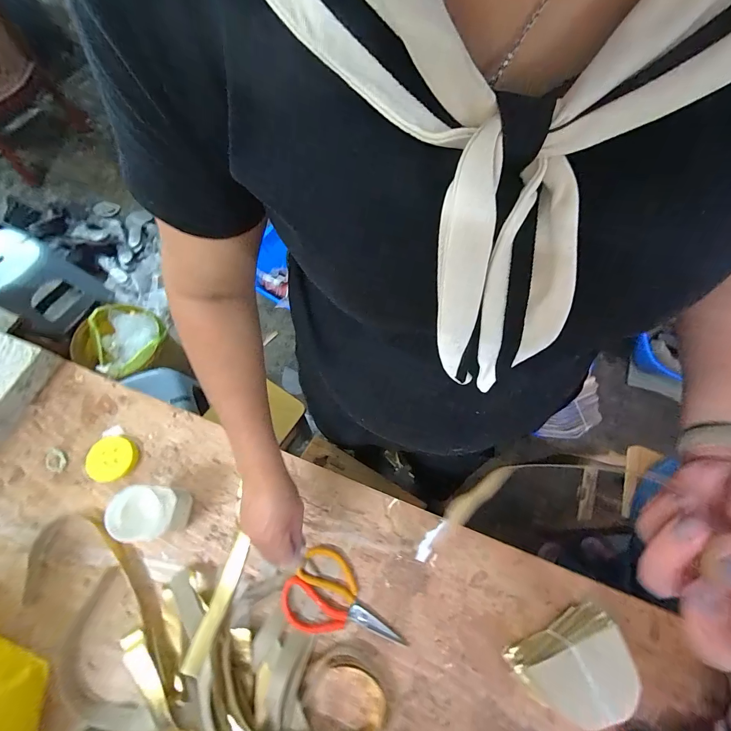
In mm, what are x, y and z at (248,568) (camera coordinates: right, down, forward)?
(-180, 312, 516)

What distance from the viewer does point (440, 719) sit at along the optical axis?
0.462 metres

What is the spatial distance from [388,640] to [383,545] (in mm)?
123

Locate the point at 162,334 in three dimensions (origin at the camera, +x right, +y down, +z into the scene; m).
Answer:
(-0.678, -0.102, 1.119)

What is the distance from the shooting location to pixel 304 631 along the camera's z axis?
0.479 metres

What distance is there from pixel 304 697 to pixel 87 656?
311mm

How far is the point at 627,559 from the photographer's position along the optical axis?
804 mm

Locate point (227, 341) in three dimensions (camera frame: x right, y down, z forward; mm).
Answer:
(-148, -25, 358)

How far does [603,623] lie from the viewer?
0.454m

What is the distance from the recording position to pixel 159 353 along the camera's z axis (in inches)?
43.48

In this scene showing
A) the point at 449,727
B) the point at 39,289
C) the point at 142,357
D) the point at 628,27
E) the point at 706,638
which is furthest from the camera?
the point at 39,289

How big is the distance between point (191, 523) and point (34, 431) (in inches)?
12.84

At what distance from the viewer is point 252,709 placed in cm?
44.5

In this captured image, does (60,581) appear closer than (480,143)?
No

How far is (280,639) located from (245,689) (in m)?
0.069

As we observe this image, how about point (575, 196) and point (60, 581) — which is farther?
point (60, 581)

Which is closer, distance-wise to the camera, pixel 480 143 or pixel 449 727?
pixel 480 143

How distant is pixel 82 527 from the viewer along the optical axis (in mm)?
525

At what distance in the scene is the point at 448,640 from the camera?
0.498 metres

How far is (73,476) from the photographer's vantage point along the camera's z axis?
554 mm

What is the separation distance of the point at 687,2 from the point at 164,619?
71.6 cm

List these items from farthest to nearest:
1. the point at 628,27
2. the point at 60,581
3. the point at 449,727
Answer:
the point at 60,581 → the point at 449,727 → the point at 628,27

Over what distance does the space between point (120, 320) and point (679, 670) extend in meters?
1.520
